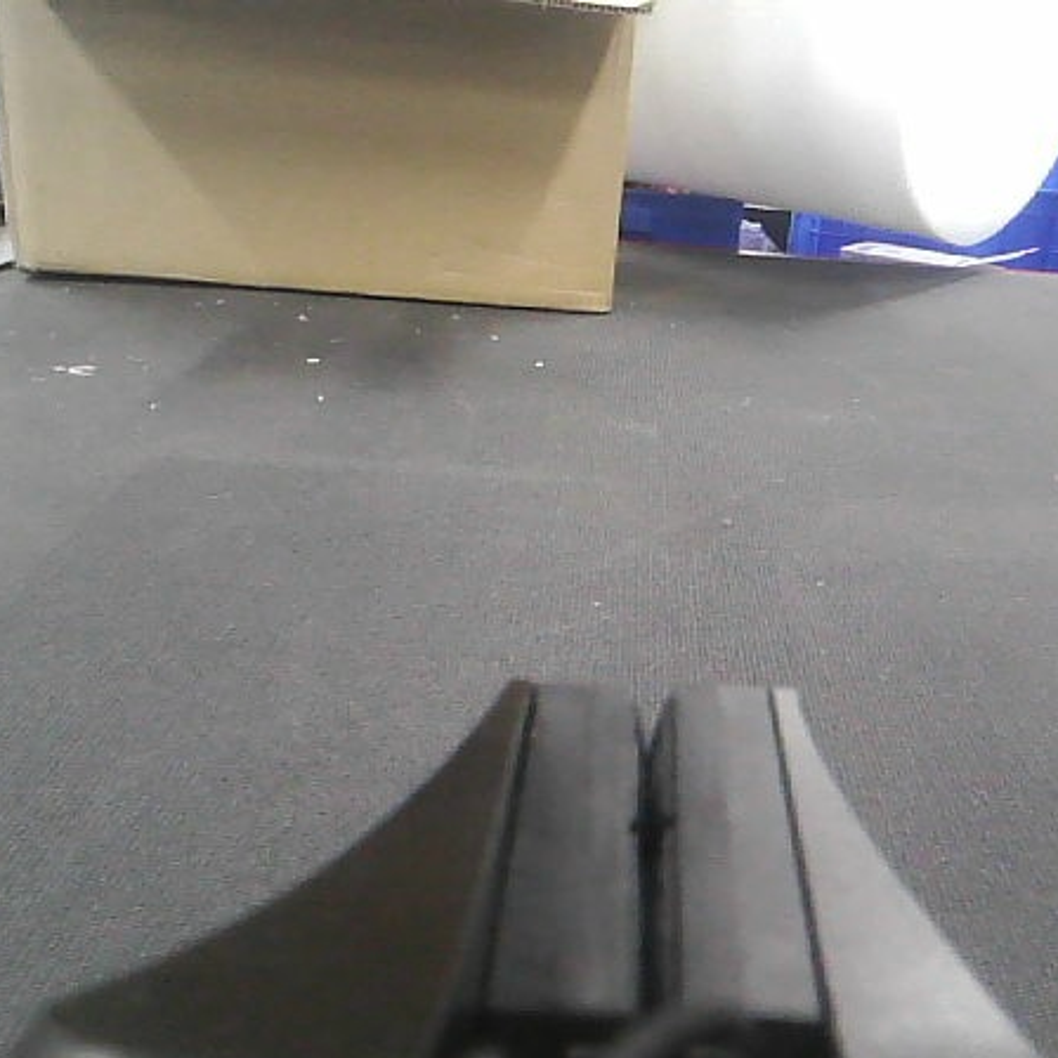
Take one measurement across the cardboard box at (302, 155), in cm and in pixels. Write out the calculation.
Real size: about 44.5 cm
Opposite edges: (3, 155), (624, 155)
Apparent size = 624 - 3 = 621 px
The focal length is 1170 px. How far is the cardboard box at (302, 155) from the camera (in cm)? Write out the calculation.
Depth = focal length * real size / apparent size = 1170 * 44.5 / 621 = 83.8 cm
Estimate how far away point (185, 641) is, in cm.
40.7
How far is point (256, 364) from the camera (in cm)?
72.8
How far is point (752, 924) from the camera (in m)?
0.080
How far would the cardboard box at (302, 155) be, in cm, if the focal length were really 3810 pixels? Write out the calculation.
Depth = focal length * real size / apparent size = 3810 * 44.5 / 621 = 273.0 cm
